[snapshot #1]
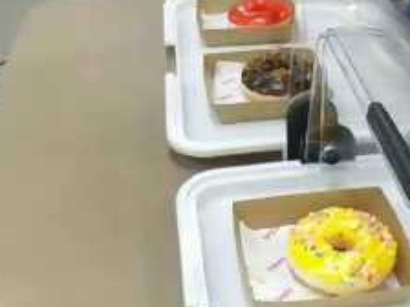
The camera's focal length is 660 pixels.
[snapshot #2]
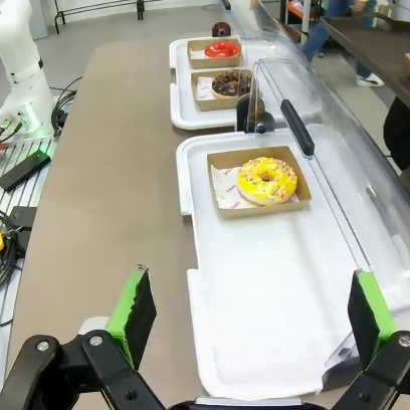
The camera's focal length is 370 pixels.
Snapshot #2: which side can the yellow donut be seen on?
right
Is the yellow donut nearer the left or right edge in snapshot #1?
right
